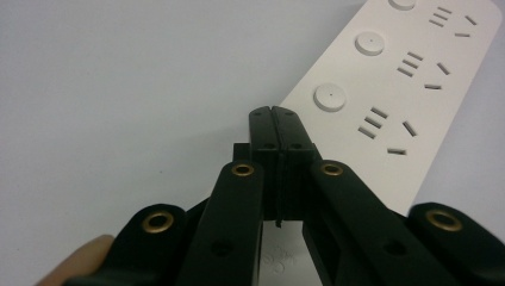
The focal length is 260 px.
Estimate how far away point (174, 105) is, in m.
0.169
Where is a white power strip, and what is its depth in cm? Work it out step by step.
Position in the image: (405, 89)
Opposite edges: (328, 48), (457, 113)
Size in pixels = sqrt((457 - 328)^2 + (113 - 48)^2) = 144 px
Physical size: about 7.2 cm
Depth = focal length * physical size / size in pixels = 260 * 7.2 / 144 = 13.0 cm
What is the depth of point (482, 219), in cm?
13.6
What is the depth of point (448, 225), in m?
0.060
